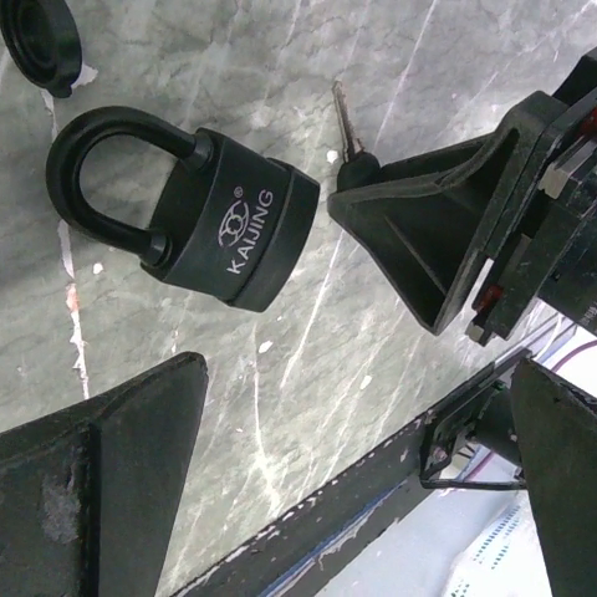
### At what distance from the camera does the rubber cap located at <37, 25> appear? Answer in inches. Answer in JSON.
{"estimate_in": 4.7}

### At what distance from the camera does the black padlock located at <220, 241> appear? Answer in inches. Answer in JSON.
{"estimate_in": 7.1}

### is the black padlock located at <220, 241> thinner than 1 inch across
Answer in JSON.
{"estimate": false}

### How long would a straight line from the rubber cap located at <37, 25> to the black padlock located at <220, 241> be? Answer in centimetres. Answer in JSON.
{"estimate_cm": 7.8}

